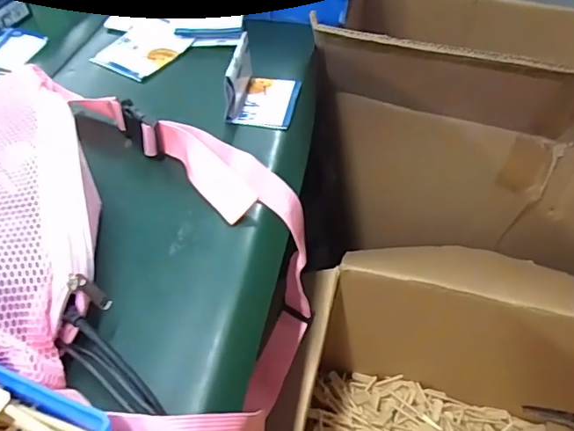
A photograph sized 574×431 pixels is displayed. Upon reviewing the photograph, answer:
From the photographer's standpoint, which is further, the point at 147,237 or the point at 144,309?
the point at 147,237

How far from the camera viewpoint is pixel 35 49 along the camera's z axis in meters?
0.58

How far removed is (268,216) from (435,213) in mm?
507

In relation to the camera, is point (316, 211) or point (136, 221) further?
point (316, 211)

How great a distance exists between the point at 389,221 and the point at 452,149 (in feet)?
0.55

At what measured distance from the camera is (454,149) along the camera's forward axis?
0.77m

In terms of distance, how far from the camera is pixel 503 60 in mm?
519

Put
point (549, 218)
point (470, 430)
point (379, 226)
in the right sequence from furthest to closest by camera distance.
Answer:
1. point (379, 226)
2. point (549, 218)
3. point (470, 430)

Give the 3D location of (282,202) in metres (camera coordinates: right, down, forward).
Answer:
(-0.004, -0.011, 0.417)

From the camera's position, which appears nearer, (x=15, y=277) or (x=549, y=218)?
(x=15, y=277)

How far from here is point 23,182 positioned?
33.0 cm

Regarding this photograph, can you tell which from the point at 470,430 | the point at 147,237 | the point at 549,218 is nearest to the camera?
the point at 147,237

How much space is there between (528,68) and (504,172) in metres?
0.25

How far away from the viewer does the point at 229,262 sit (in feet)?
1.24

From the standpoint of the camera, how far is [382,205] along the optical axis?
2.814 feet

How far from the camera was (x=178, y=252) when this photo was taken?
378 mm

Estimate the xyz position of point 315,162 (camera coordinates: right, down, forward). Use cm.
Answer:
(3.6, -6.8, 64.4)

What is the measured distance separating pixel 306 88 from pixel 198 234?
0.691 feet

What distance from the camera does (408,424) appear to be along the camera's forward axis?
0.68m

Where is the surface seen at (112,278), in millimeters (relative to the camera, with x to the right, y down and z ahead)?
(-122, 44, 354)

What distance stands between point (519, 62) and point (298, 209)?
0.948 feet

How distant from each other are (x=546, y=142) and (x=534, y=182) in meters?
0.07

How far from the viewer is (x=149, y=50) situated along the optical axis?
556mm
